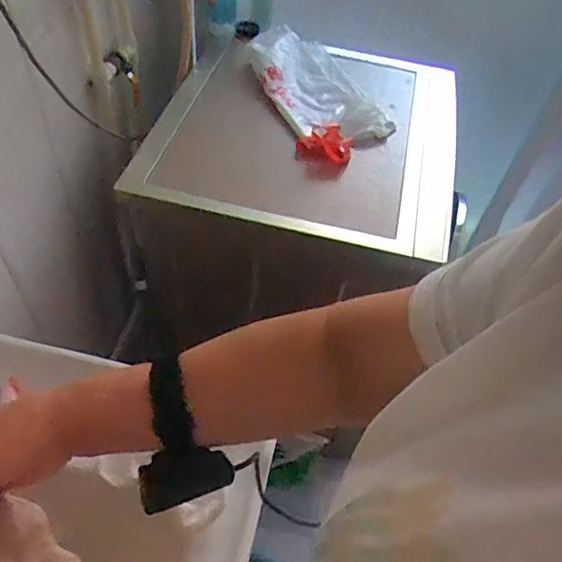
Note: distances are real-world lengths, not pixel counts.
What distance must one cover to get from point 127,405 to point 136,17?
0.917 metres

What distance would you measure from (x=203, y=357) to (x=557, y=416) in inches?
10.48

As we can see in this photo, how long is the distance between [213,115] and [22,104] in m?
0.406

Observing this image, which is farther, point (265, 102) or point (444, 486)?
point (265, 102)

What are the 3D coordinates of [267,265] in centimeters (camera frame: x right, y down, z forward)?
(-2.3, -2.5, 86.5)

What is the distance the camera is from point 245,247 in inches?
33.82

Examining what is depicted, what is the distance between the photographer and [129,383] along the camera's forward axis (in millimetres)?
382

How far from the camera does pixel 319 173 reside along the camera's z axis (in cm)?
102.1

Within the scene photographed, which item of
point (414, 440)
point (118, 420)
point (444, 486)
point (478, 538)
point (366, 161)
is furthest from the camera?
point (366, 161)

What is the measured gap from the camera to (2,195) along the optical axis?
86.7 cm

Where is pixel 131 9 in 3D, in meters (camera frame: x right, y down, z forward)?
(-0.293, -0.530, 1.025)

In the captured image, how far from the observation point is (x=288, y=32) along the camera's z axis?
3.762 ft

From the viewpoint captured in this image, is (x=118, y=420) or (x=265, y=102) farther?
(x=265, y=102)

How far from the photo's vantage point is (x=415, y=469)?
234 millimetres

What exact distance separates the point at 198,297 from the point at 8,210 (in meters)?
0.349

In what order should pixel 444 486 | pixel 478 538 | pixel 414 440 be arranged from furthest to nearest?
pixel 414 440
pixel 444 486
pixel 478 538

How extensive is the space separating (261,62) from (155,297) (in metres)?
0.539

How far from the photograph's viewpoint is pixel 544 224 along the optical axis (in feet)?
0.805

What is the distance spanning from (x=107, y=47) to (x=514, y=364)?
3.370 ft

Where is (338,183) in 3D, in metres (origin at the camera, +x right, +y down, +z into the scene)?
(0.112, -0.192, 1.029)

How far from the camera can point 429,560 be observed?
20.7 cm

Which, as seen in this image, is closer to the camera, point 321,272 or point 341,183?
point 321,272

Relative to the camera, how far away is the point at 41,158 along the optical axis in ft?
2.936
